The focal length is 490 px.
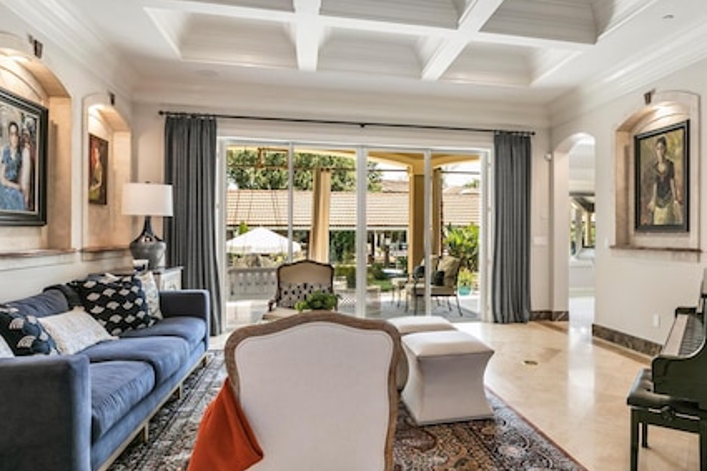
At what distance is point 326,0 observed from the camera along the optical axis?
411cm

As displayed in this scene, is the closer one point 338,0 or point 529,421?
point 529,421

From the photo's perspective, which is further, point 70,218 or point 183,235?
point 183,235

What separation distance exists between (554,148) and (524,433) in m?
4.75

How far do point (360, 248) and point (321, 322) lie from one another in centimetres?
490

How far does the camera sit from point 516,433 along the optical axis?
298 centimetres

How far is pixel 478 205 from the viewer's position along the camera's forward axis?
693 centimetres

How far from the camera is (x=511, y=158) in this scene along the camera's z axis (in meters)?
6.57

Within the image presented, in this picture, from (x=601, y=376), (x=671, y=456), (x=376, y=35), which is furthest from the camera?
(x=376, y=35)

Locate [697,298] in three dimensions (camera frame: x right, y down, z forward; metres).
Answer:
(3.01, 0.55, 3.94)

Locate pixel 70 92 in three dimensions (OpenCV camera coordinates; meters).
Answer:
(-2.33, -1.20, 4.53)

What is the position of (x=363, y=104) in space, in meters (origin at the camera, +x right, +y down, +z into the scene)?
(0.16, -1.70, 6.43)

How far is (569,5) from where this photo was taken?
4.35 m

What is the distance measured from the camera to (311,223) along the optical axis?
661cm

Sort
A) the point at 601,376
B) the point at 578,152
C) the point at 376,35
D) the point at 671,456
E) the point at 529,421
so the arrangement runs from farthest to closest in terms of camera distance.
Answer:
the point at 578,152 > the point at 376,35 > the point at 601,376 > the point at 529,421 > the point at 671,456

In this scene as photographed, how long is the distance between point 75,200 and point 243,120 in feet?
7.45

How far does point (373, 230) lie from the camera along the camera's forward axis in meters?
6.73

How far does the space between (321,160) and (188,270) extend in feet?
6.93

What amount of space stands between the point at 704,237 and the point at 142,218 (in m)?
6.04

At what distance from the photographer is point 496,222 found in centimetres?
660

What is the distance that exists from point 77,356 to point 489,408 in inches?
95.0

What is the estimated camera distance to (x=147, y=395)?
302 cm

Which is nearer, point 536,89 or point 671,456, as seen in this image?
point 671,456
